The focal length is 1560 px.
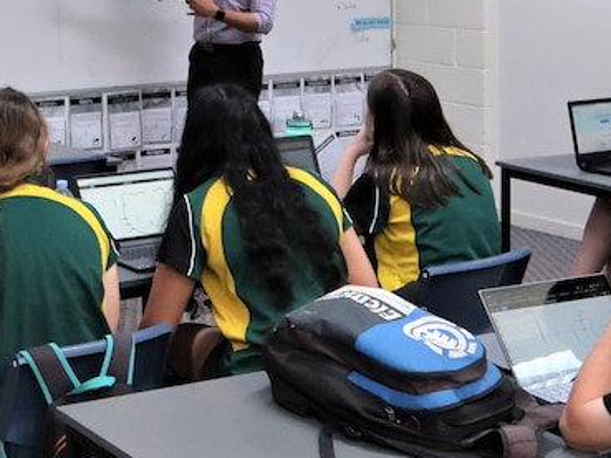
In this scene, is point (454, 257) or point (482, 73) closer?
point (454, 257)

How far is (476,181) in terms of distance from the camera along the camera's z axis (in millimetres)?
3951

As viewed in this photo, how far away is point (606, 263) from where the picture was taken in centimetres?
541

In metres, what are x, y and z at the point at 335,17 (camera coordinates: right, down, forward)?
(0.15, -1.04, 7.62)

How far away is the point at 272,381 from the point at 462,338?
1.13ft

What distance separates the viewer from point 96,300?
3.17 m

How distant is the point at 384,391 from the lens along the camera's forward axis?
2.34 metres

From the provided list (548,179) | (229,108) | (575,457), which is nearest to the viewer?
(575,457)

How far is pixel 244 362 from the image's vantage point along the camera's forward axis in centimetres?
321

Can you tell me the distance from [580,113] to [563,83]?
2.01 m

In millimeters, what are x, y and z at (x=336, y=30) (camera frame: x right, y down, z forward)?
(155, -979, 7640)

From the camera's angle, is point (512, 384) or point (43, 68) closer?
point (512, 384)

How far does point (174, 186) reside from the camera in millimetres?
3399

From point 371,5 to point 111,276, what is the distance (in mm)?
4730

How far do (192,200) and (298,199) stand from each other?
22cm

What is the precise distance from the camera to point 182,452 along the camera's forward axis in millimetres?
2361

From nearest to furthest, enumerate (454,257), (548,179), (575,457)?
(575,457)
(454,257)
(548,179)

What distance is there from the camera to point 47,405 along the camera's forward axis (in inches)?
115

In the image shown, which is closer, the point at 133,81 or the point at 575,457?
the point at 575,457

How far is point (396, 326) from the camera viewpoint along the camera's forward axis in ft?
7.81

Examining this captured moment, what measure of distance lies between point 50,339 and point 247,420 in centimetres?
75

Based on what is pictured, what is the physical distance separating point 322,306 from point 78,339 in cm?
85

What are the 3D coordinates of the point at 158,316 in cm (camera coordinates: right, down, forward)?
(-30, 18, 321)
